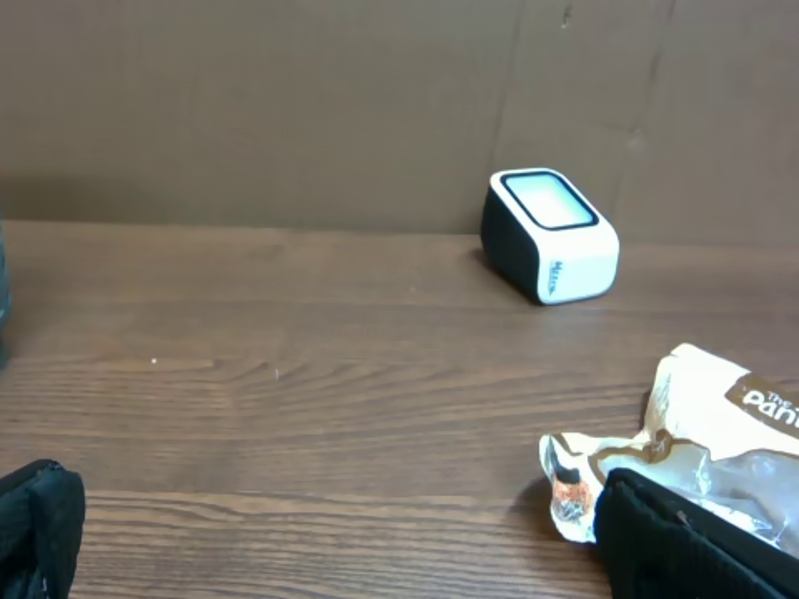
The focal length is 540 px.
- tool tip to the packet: 293 mm
